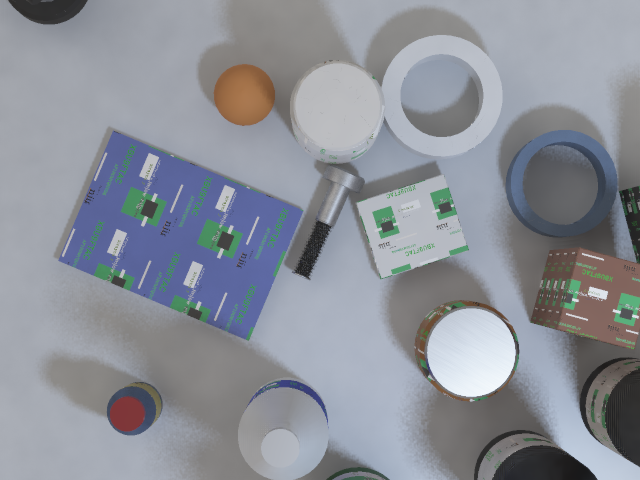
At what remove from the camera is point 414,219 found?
1736mm

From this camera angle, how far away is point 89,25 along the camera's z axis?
1.767 metres

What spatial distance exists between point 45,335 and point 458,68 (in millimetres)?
461

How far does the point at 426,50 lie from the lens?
5.640 ft

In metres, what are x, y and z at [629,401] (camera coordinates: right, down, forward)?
(0.251, 0.131, 1.524)

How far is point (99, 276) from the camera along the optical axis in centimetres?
175.4

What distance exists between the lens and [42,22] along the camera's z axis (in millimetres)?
1749

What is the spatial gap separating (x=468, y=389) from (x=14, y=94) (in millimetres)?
509

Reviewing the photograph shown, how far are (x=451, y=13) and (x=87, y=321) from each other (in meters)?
0.447

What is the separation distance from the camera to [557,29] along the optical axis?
1.768 m

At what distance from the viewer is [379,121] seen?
1629 mm

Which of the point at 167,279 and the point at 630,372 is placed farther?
the point at 167,279

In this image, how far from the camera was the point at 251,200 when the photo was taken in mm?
1755

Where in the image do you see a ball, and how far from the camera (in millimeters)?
[244,94], 1709 millimeters

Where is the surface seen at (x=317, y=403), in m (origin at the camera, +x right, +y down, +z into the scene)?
(-0.002, 0.139, 1.604)

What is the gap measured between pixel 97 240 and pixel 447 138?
339mm
